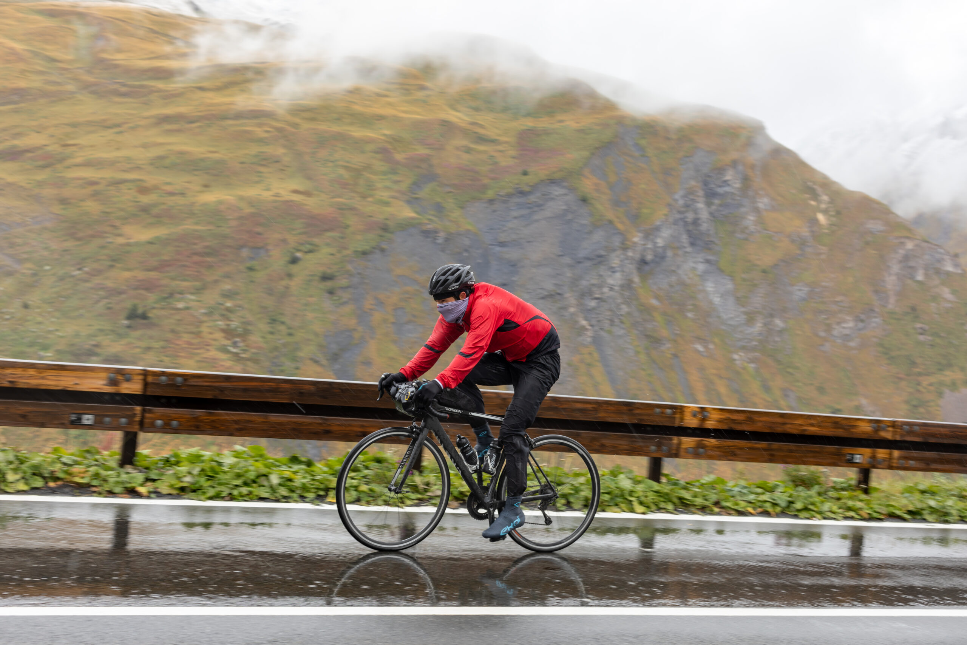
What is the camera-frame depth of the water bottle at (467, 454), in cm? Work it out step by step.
Edges: (457, 434), (477, 467)
Real span across the line of sight ~ 25.3 cm
Apparent span = sqrt((477 - 457)**2 + (467 - 434)**2) = 39 px
Focal length ~ 810 px
Distance from the camera = focal length * real span / apparent span = 810 * 25.3 / 39 = 525.5 cm
